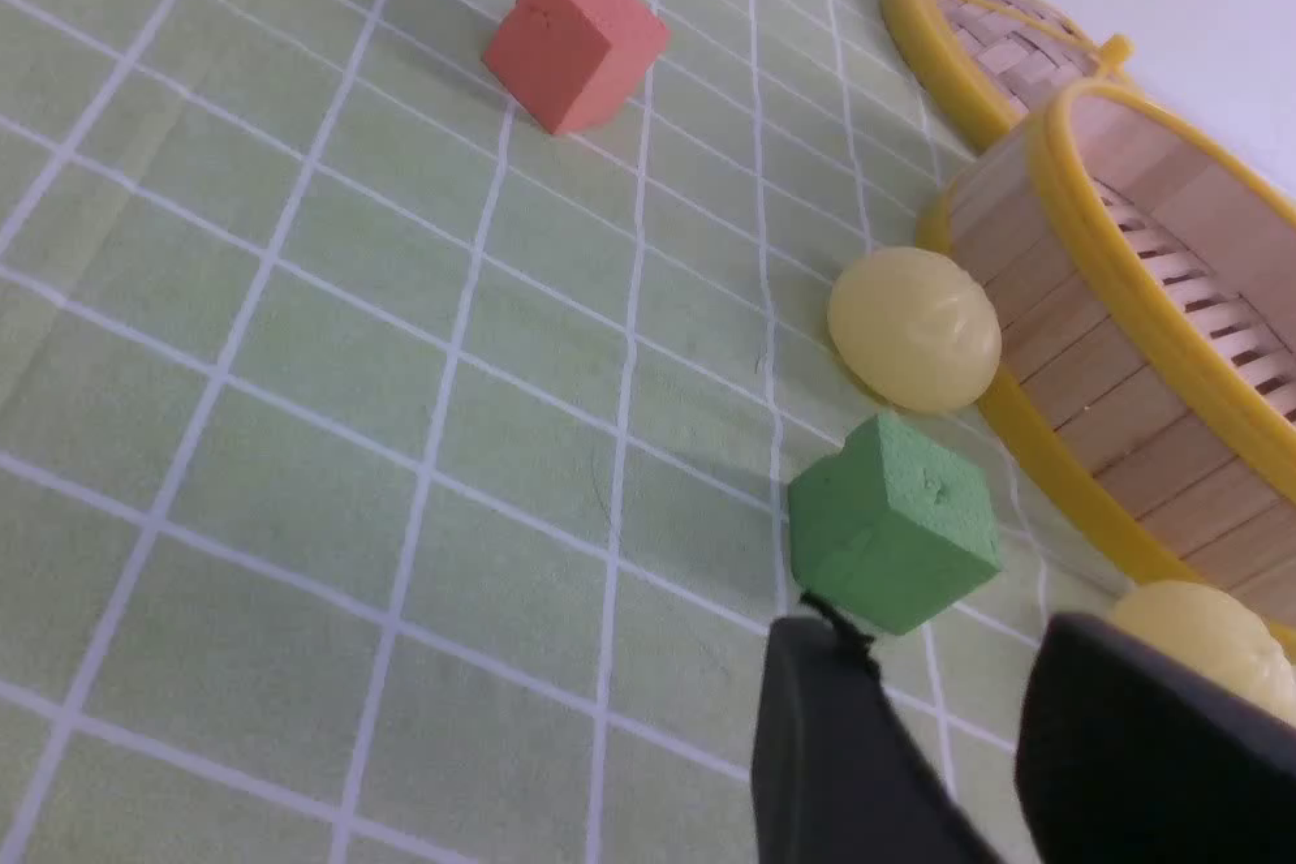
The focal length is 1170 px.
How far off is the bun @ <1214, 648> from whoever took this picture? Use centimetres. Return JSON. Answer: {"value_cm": 30.8}
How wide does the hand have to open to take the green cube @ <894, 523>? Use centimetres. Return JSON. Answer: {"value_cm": 5.3}
